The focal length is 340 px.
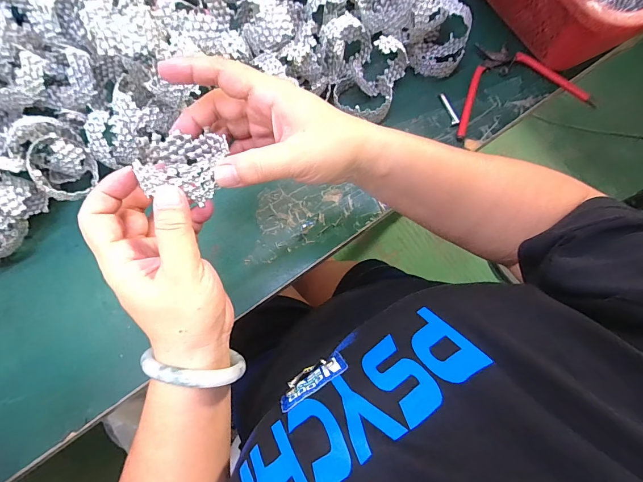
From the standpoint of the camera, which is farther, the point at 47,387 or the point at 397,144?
the point at 47,387

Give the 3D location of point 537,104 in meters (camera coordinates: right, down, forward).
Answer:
(0.244, -0.154, 0.387)

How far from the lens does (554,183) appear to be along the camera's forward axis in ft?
0.894

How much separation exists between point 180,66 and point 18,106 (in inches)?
9.70

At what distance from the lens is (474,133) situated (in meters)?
0.385

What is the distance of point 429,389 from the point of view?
0.194 meters

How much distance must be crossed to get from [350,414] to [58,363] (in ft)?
0.957

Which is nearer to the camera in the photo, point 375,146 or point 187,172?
point 187,172

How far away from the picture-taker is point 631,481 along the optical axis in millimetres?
129

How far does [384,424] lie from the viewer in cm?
19.2

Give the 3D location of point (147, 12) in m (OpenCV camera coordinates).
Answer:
(-0.158, -0.208, 0.312)

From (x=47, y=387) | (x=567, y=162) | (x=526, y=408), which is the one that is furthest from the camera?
(x=567, y=162)

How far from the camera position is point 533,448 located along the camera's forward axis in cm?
15.3

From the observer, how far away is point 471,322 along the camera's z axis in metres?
0.213

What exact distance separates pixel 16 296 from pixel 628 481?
47.2cm

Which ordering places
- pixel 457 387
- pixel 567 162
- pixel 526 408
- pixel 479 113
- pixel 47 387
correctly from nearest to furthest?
pixel 526 408
pixel 457 387
pixel 47 387
pixel 479 113
pixel 567 162

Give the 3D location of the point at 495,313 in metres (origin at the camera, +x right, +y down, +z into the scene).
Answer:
(0.109, 0.046, 0.215)

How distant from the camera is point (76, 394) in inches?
12.37

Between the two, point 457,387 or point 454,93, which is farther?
point 454,93

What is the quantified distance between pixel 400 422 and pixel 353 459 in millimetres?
32

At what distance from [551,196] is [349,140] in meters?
0.171

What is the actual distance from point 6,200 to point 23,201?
12 mm

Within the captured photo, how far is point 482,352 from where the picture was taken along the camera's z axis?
19.4cm
